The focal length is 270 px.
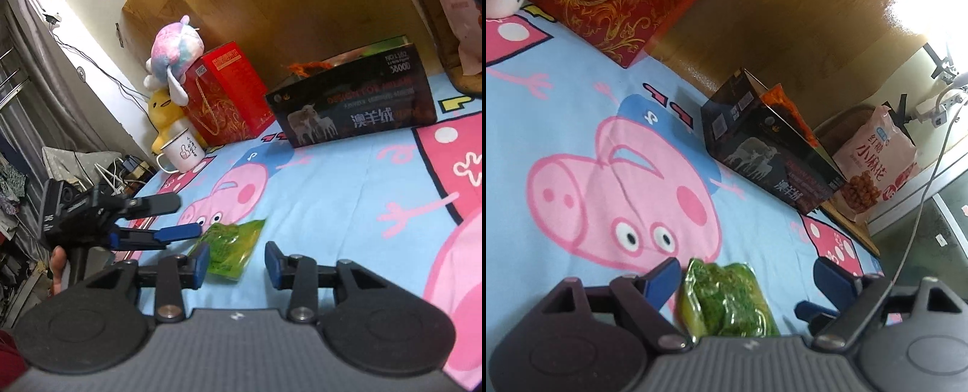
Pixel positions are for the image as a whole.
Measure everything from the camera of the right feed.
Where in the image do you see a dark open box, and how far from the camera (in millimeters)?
(766, 153), 310 millimeters

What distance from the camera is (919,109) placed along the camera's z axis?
19.24 inches

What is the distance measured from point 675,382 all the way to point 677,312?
105 mm

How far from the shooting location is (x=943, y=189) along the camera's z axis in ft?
1.998

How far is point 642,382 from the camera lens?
1.81 inches

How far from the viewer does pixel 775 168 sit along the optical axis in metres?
0.329

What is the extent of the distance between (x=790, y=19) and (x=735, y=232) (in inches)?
13.90

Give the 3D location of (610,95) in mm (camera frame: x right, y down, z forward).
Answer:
(-114, -96, 227)

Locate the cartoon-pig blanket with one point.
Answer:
[565,114]

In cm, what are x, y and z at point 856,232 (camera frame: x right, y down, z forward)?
(28.5, 8.3, 54.2)

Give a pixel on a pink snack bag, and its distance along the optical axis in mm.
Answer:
(877,164), 509 mm

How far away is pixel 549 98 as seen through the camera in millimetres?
167

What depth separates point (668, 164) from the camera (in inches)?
9.24

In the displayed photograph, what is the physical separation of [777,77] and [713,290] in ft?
1.340

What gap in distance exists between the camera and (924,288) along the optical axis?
7.3cm

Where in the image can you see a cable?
(923, 197)

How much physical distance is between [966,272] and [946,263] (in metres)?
0.072

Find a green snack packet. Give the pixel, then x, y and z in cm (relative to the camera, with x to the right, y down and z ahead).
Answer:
[727, 301], at (-0.1, 6.3, 15.2)

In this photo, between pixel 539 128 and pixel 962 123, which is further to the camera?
pixel 962 123

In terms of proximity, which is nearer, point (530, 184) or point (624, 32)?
point (530, 184)

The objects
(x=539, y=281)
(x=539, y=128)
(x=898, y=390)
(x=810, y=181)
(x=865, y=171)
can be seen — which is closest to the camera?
(x=898, y=390)

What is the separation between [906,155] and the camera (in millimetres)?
509
